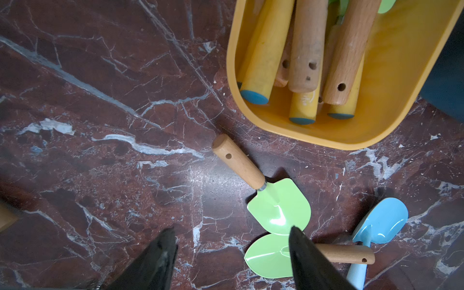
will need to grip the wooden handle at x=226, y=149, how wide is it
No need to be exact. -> Approx. 2 centimetres.
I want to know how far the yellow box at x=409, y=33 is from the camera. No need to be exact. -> Approx. 15 centimetres.
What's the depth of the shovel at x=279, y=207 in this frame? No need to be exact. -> Approx. 23 centimetres.
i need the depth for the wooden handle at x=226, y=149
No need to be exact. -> Approx. 17 centimetres.
